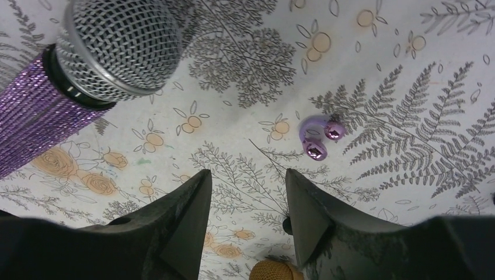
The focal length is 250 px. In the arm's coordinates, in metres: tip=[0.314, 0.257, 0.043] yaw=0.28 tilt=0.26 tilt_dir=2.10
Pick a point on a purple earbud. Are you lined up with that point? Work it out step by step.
Purple earbud: pixel (315, 150)
Going straight down, the gripper lands at: (252, 136)
Error right in the image ≈ 0.045 m
Error up in the image ≈ -0.006 m
Image right, in the arm's axes = (cos(yaw), sin(yaw)) = (cos(0.28), sin(0.28)) = (0.961, 0.276)
Image up, in the arm's axes = (-sin(yaw), cos(yaw)) = (-0.276, 0.961)
Move = error right × image right + error up × image up = 0.045 × (0.961, 0.276) + (-0.006) × (-0.276, 0.961) = (0.045, 0.007) m
Target = tip + move = (0.314, 0.257) + (0.045, 0.007) = (0.359, 0.264) m
Distance to move = √(0.045² + 0.007²) = 0.046 m
Lined up (within 0.02 m)? 0.046 ≥ 0.02, so no
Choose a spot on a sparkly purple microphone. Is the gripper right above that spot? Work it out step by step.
Sparkly purple microphone: pixel (108, 63)
Going straight down, the gripper lands at: (252, 136)
Error right in the image ≈ -0.056 m
Error up in the image ≈ 0.069 m
Image right, in the arm's axes = (cos(yaw), sin(yaw)) = (cos(0.28), sin(0.28)) = (0.961, 0.276)
Image up, in the arm's axes = (-sin(yaw), cos(yaw)) = (-0.276, 0.961)
Move = error right × image right + error up × image up = -0.056 × (0.961, 0.276) + 0.069 × (-0.276, 0.961) = (-0.073, 0.051) m
Target = tip + move = (0.314, 0.257) + (-0.073, 0.051) = (0.241, 0.308) m
Distance to move = √((-0.073)² + 0.051²) = 0.089 m
Lined up (within 0.02 m)? 0.089 ≥ 0.02, so no
